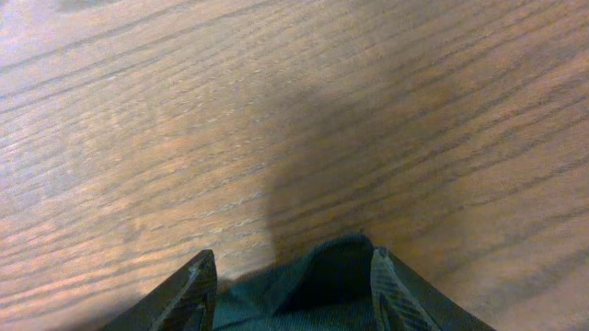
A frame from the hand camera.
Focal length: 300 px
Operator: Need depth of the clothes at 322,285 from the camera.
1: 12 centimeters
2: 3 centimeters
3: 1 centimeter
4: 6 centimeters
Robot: 1
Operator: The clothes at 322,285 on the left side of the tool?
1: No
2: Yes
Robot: 1
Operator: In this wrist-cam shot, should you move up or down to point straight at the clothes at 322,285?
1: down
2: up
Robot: 1
